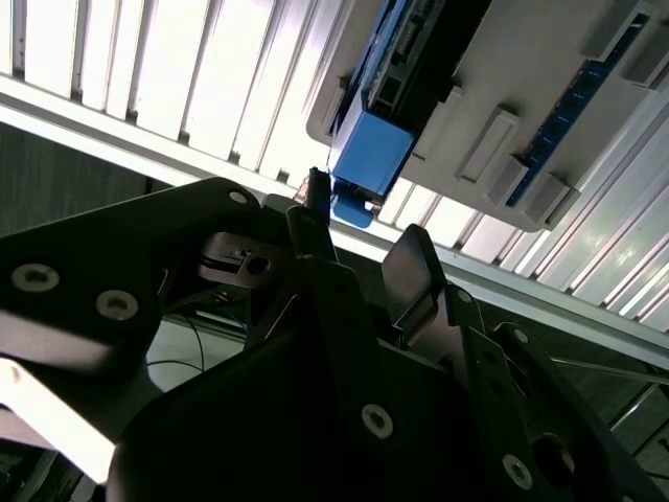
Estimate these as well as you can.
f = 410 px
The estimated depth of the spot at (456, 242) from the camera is 35.1 cm.
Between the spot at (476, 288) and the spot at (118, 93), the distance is 32.7 cm.
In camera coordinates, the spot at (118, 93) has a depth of 29.4 cm.
